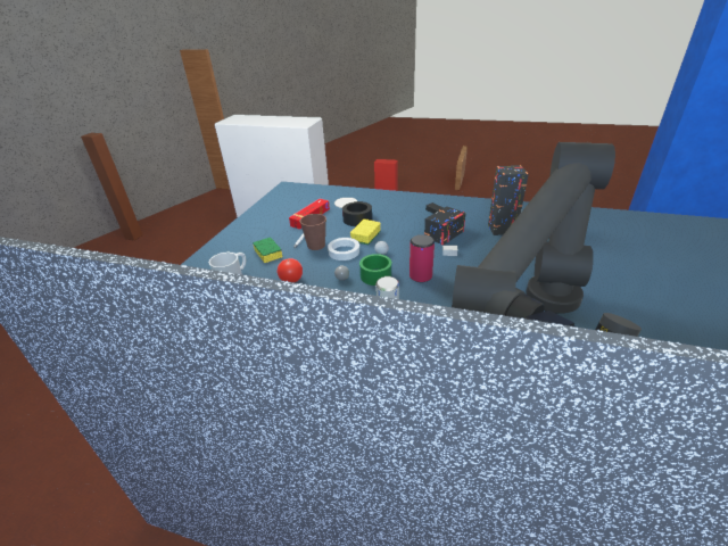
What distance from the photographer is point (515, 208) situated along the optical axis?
1290mm

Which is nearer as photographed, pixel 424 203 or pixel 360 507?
pixel 360 507

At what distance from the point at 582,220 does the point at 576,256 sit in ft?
0.280

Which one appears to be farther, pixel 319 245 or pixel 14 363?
pixel 14 363

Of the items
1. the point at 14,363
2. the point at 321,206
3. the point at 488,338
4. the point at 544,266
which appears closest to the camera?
the point at 488,338

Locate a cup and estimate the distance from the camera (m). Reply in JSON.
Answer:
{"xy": [314, 231], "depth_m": 1.264}

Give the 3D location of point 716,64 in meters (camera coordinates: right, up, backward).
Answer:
(1.447, 0.858, -1.663)

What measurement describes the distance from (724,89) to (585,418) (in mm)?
1977

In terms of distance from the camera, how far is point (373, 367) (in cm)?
55.5

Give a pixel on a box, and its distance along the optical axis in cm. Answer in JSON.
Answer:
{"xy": [445, 224], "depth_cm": 127.0}

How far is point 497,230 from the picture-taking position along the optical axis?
133.4 centimetres

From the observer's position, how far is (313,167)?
6.884 feet

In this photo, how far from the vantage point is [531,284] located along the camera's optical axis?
105.7 centimetres

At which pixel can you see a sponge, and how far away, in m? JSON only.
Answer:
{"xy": [365, 231], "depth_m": 1.331}

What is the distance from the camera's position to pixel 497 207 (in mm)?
1288

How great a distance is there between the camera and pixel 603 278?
1.126 meters

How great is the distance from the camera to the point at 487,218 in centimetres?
144.3

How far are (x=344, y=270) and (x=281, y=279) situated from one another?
17.8cm

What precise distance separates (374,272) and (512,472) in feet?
2.064

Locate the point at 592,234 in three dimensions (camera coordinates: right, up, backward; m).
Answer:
(0.744, 0.124, -1.321)
